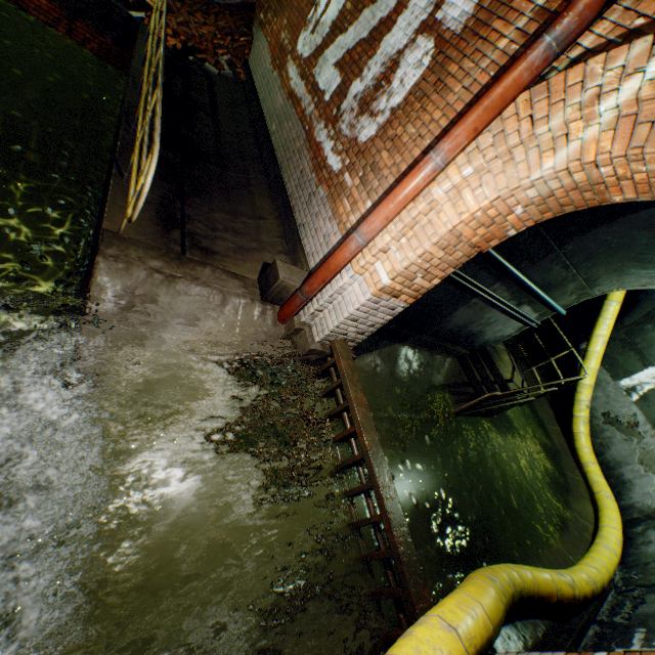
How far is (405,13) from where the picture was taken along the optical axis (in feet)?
13.6

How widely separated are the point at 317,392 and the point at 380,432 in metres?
1.33

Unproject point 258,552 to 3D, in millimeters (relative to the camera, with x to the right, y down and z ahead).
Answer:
(-618, 2010, 2930)

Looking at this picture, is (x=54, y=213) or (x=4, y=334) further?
(x=54, y=213)

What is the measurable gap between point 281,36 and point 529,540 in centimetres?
1111

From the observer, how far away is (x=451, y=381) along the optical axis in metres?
6.98

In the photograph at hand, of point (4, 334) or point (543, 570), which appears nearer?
point (543, 570)

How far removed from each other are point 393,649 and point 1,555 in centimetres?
313

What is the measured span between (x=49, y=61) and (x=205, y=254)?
7.73 m

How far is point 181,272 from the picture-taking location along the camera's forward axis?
3549mm

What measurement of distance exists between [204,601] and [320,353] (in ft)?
8.64

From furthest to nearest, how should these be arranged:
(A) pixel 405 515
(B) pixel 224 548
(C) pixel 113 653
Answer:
(A) pixel 405 515 > (B) pixel 224 548 > (C) pixel 113 653

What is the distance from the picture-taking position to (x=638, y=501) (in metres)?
7.60

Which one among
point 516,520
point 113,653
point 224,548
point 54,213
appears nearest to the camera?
point 113,653

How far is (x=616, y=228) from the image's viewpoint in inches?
170

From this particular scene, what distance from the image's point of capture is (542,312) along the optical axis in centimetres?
682

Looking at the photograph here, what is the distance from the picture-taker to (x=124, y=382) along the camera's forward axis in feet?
9.42

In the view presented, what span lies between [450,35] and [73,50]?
8.68m

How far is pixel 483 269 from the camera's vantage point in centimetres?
500

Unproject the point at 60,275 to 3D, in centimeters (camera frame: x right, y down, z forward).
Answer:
(-615, -119, 756)

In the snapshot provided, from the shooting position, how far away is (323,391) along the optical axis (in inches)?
166

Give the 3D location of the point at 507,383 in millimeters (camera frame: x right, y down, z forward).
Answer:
(3914, 1215, 7137)

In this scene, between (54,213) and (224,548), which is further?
(54,213)
